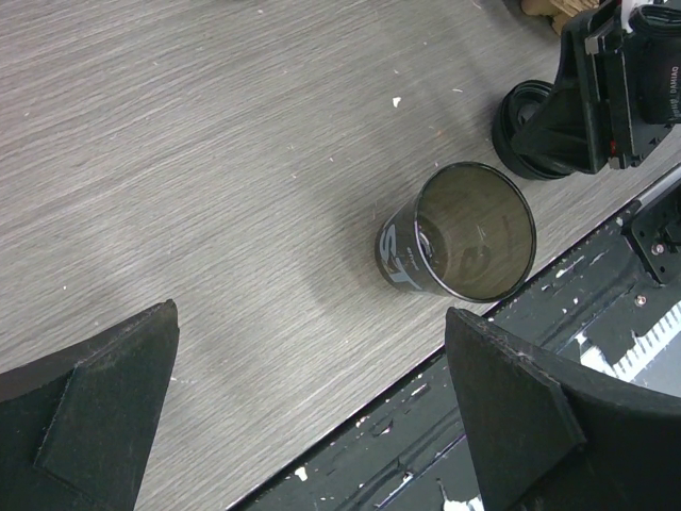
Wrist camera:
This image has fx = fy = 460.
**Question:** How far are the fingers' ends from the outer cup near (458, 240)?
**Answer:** 23.4 cm

